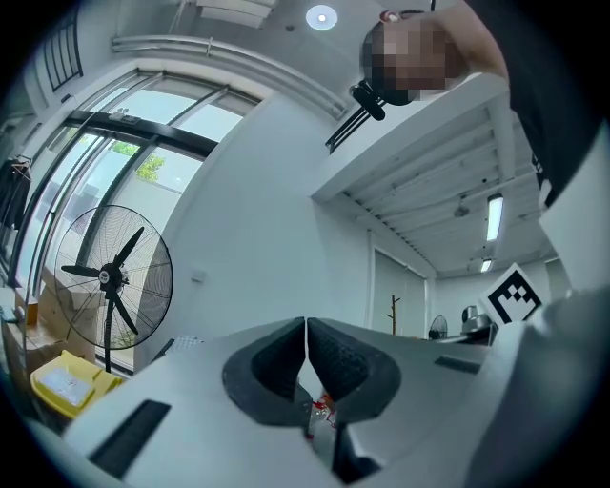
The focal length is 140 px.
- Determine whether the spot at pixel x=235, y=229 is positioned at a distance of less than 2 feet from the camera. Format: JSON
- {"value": false}
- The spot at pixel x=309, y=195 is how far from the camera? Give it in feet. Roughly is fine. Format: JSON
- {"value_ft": 6}
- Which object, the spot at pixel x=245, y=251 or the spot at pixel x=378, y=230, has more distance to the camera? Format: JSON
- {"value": "spot at pixel x=378, y=230"}
